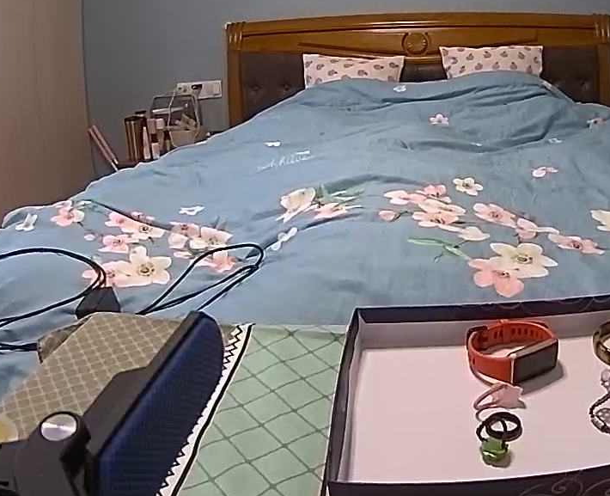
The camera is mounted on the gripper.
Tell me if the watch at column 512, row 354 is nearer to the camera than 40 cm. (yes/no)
Yes

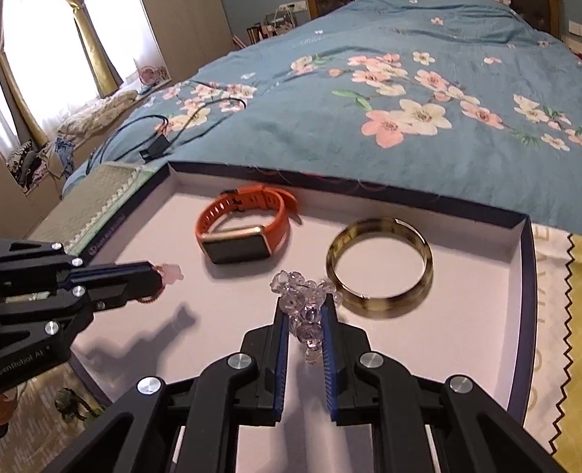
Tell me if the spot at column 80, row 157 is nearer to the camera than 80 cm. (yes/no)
No

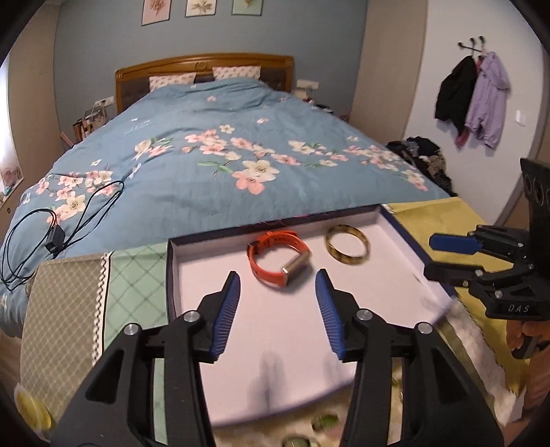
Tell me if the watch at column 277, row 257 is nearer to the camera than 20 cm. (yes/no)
No

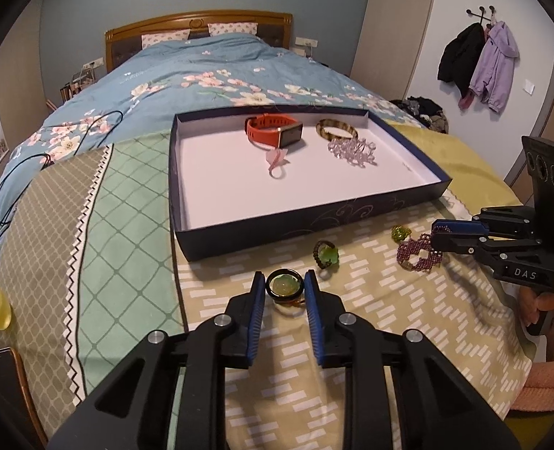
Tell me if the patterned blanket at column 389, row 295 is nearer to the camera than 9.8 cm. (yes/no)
No

